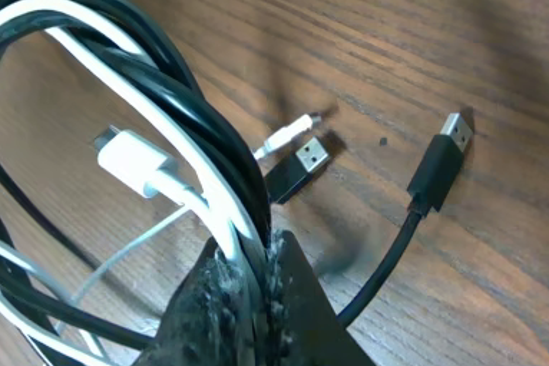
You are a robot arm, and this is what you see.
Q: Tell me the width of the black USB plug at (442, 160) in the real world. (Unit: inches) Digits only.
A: 0.6
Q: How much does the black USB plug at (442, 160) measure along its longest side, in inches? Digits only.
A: 1.6
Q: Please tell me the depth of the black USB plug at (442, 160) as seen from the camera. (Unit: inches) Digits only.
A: 7.1
